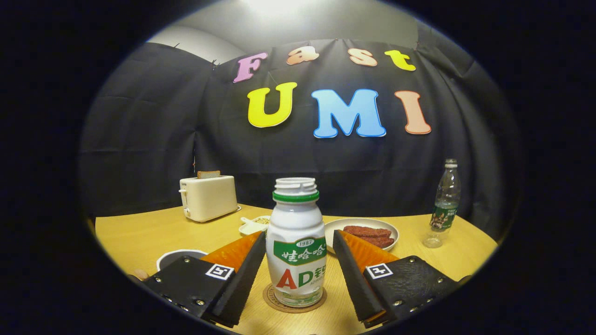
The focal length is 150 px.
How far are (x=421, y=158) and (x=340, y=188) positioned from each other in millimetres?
423

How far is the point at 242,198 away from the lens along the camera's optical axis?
2.717ft

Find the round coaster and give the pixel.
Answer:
(296, 310)

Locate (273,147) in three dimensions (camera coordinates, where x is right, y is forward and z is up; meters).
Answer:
(-0.143, 0.752, 0.149)

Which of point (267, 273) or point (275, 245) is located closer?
point (275, 245)

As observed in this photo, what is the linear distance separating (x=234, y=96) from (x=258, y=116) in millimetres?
315

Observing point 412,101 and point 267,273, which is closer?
point 267,273

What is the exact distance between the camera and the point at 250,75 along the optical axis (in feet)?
2.570

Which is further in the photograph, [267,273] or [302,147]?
[302,147]

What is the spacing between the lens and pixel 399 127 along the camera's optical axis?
0.560m

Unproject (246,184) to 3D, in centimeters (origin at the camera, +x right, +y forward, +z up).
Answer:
(-30.9, 81.3, -7.1)

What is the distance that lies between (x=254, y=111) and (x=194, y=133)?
0.531 meters

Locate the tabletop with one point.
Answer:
[139, 237]

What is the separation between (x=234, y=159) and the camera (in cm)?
81.7

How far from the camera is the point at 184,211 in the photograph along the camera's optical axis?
428 millimetres

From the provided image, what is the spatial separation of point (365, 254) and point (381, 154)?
0.616 m

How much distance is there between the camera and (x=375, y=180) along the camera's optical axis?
616mm

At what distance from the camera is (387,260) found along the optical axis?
7.6cm

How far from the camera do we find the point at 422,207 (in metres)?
0.550
